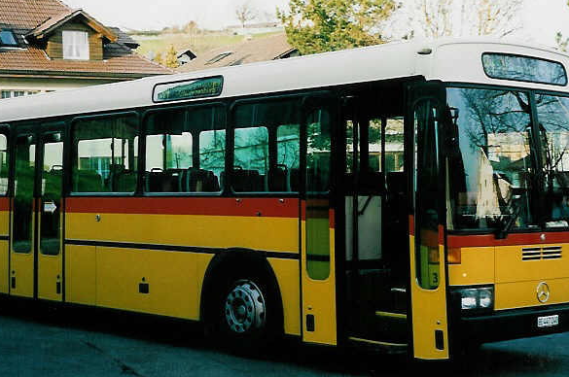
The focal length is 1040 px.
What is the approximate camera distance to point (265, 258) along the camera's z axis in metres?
9.98

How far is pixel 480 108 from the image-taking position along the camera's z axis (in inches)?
341

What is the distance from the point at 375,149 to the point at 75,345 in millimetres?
4119

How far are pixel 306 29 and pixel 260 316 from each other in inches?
869

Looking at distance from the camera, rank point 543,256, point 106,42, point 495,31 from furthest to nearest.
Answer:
point 106,42, point 495,31, point 543,256

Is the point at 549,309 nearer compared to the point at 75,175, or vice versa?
the point at 549,309

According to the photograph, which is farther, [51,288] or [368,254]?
[51,288]

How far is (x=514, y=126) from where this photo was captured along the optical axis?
28.9ft

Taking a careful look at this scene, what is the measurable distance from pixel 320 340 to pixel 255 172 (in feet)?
5.96

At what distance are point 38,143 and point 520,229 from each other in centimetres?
708

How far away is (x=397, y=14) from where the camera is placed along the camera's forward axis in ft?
93.6

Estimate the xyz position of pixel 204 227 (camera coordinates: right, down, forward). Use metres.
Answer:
(-0.82, 0.40, 10.68)

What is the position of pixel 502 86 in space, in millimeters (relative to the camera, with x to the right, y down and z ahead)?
(1845, -862, 8862)

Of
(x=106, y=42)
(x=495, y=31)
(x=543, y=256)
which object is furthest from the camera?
(x=106, y=42)

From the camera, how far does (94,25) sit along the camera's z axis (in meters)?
33.9

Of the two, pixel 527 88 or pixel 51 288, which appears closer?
pixel 527 88

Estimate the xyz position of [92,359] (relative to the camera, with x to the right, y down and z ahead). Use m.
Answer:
(-1.89, 1.70, 10.27)

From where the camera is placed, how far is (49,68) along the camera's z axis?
111 feet

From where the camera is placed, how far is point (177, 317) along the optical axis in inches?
437

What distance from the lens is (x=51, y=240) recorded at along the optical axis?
13.1 metres

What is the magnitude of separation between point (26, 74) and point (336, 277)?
87.8ft

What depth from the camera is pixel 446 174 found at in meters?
8.41

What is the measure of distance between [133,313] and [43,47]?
79.3 feet
